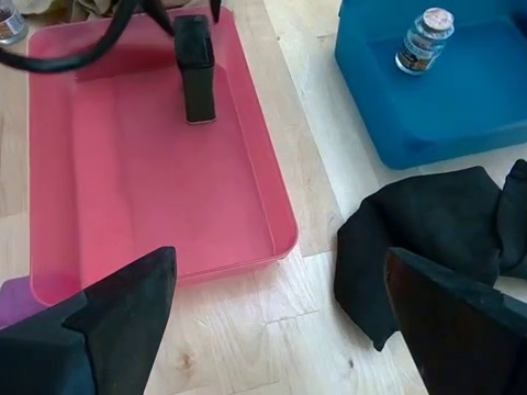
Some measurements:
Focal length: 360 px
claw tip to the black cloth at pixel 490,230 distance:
9.6 in
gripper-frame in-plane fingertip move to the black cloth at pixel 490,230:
7.0 in right; 2.5 in down
